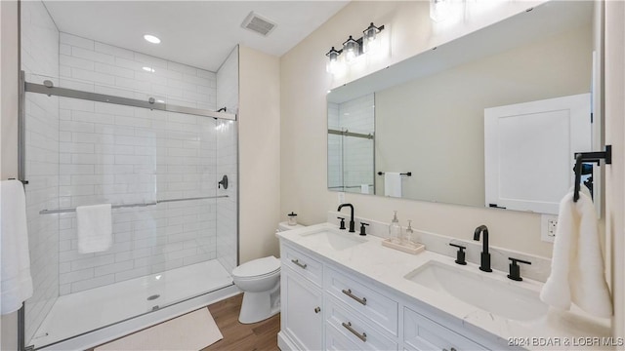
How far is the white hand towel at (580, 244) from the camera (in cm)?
64.3
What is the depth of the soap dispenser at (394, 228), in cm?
144.0
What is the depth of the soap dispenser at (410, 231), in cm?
138.4
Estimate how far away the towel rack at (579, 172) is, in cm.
64.0
